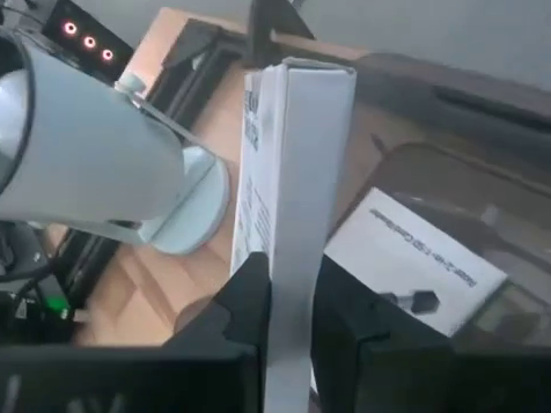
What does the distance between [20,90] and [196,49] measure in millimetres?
219

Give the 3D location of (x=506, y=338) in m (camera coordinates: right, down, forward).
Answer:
(0.116, 0.067, 0.199)

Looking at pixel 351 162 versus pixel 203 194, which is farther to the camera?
pixel 203 194

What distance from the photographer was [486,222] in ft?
0.724

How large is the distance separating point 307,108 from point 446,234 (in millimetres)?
168

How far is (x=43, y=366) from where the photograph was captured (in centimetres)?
3.2

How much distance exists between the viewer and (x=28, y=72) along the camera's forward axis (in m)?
0.178

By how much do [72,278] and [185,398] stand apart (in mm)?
407

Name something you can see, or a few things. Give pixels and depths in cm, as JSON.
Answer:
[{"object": "similar white card", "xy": [416, 265], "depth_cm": 21.4}, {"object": "flat white printed card packet", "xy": [293, 218], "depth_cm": 7.8}]

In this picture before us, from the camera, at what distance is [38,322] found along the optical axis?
14.13 inches

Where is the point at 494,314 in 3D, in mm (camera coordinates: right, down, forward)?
(114, 56, 205)

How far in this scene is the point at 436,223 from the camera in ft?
0.771

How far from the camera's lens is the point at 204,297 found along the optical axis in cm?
30.0

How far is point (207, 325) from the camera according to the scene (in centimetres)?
6.1

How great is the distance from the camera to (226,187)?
12.65 inches

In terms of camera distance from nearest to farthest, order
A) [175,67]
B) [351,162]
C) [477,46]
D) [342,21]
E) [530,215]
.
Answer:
1. [530,215]
2. [351,162]
3. [175,67]
4. [477,46]
5. [342,21]

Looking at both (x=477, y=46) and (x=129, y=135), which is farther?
(x=477, y=46)

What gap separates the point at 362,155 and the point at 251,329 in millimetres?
229
